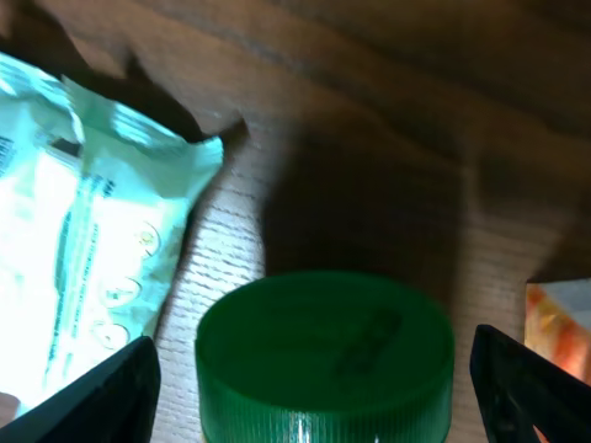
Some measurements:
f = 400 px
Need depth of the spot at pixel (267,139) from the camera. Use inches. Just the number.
4.9
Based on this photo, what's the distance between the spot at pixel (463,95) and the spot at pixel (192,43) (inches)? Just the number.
3.2
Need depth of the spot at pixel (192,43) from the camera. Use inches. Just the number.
4.7
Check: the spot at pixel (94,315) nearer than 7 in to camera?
Yes
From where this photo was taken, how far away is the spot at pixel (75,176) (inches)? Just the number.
4.2
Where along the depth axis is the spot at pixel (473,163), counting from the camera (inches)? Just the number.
4.7
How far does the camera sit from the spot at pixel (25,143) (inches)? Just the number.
4.3
